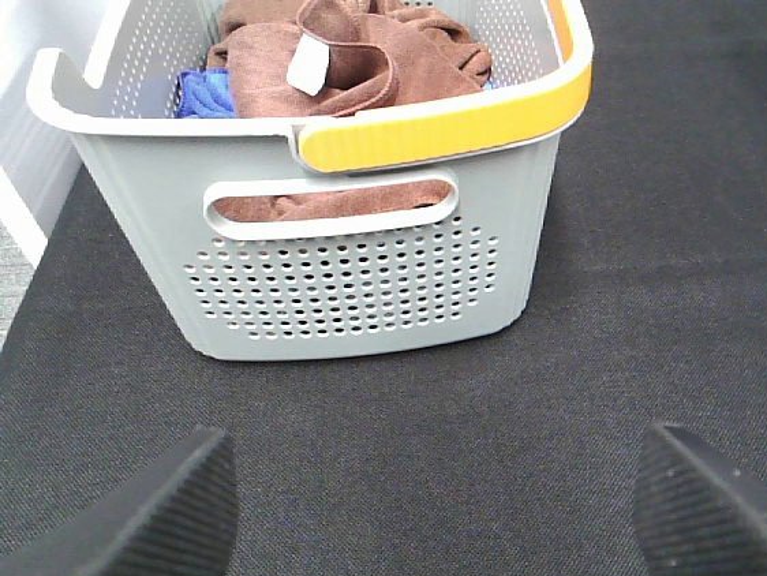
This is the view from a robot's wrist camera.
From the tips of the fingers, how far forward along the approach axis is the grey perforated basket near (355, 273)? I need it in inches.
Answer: 9.5 in
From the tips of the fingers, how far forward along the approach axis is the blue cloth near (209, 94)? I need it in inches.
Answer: 16.2 in
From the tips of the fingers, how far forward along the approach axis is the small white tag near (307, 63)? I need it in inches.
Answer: 14.8 in
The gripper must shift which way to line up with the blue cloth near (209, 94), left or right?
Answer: left
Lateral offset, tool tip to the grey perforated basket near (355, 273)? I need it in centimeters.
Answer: left: 3.9 cm
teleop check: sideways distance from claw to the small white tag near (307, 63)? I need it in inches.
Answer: left: 3.1 in
